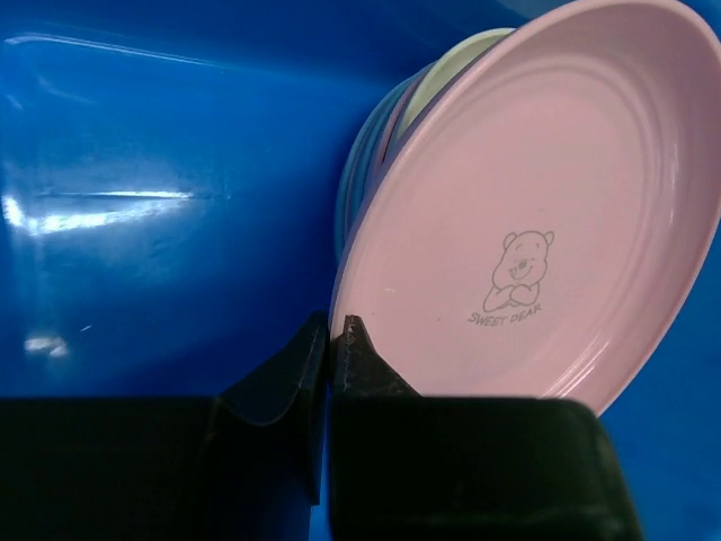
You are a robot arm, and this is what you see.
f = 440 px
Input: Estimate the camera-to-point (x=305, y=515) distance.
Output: 9 centimeters, roughly.
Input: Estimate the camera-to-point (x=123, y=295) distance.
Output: 19 centimeters, roughly.
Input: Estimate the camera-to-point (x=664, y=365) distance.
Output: 28 centimeters, roughly.
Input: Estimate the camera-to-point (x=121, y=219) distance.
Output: 19 centimeters, roughly.
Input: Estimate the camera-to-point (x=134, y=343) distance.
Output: 19 centimeters, roughly.
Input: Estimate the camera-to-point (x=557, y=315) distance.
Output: 22 centimeters, roughly.
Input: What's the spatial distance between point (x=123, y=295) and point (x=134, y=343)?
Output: approx 2 centimeters
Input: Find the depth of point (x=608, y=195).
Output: Depth: 19 centimeters.
